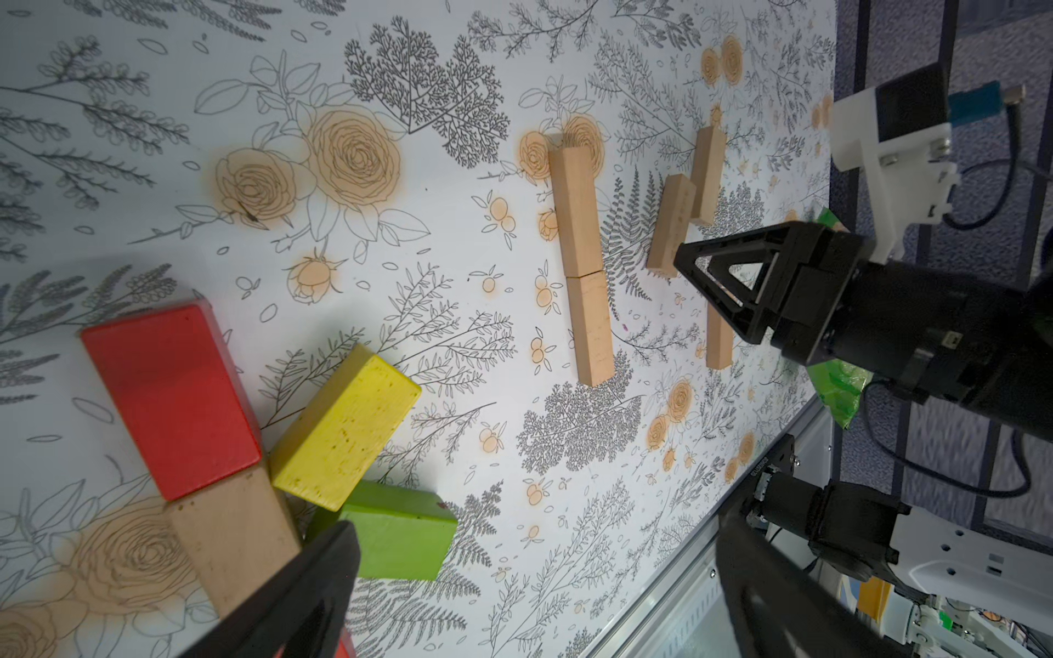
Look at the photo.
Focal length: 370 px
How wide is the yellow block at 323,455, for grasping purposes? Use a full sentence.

The yellow block at 323,455 has a width of 36 millimeters.

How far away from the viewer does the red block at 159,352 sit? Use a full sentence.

The distance from the camera to the red block at 159,352 is 119 millimeters.

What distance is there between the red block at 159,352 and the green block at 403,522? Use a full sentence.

The segment joining the red block at 159,352 and the green block at 403,522 has a length of 113 millimeters.

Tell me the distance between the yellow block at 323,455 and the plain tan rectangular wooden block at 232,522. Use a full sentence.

The segment joining the yellow block at 323,455 and the plain tan rectangular wooden block at 232,522 has a length of 34 millimeters.

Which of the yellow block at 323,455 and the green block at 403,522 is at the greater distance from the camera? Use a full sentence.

When the yellow block at 323,455 and the green block at 403,522 are compared by camera distance, the farther is the green block.

